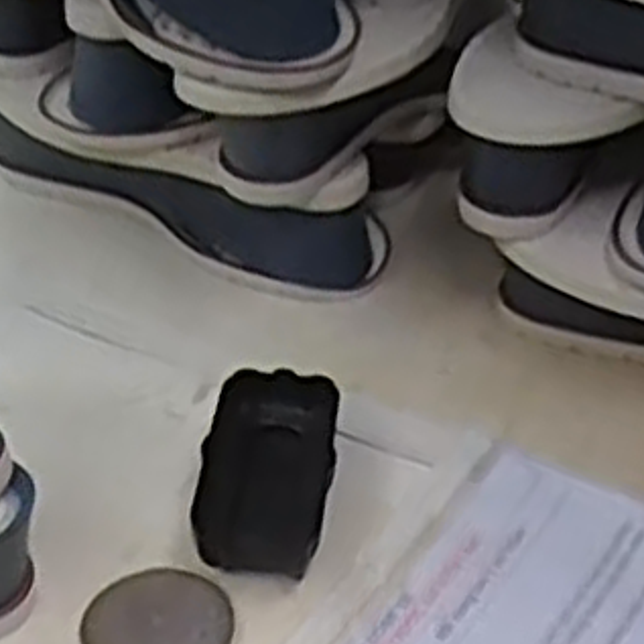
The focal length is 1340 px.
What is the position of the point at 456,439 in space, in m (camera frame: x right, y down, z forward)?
(0.059, 0.052, 0.588)

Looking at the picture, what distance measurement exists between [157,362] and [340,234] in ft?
0.361

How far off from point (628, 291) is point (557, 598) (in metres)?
0.141

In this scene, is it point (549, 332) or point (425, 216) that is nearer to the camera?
point (549, 332)

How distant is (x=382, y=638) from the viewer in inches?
19.88

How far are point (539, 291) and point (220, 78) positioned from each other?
7.03 inches

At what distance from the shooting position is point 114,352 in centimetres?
65.0

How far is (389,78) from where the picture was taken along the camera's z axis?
0.592 m

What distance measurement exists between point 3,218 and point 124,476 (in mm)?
213

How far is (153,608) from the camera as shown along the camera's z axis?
1.666ft

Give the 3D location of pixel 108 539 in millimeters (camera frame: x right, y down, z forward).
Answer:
(-88, 89, 540)

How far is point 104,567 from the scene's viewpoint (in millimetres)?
528

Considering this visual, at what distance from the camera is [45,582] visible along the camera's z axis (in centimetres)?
52.0

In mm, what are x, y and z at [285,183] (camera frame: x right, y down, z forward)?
(-17, -64, 638)

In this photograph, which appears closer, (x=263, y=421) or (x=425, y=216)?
(x=263, y=421)

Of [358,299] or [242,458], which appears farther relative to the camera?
[358,299]

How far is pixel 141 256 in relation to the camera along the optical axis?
0.709 meters

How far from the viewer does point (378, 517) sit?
0.560 metres

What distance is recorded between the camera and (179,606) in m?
0.508

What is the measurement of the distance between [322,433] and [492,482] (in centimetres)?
7.5

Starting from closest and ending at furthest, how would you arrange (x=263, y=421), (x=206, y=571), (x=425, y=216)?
1. (x=206, y=571)
2. (x=263, y=421)
3. (x=425, y=216)

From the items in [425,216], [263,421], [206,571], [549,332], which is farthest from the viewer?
[425,216]

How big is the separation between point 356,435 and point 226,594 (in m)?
0.115
